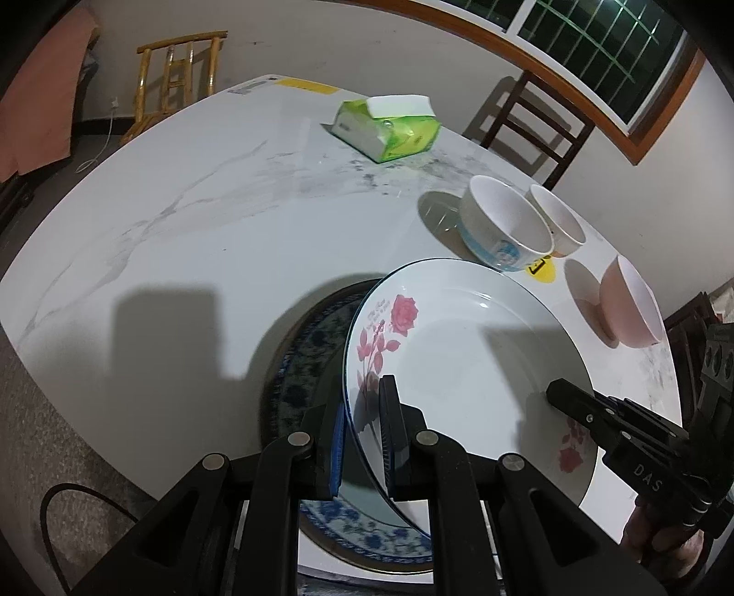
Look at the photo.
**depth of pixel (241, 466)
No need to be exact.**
About 3in.

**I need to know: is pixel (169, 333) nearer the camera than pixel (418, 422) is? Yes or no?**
No.

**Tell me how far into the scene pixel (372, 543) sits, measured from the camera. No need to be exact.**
About 5in.

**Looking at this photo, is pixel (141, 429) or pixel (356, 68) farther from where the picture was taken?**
Pixel (356, 68).

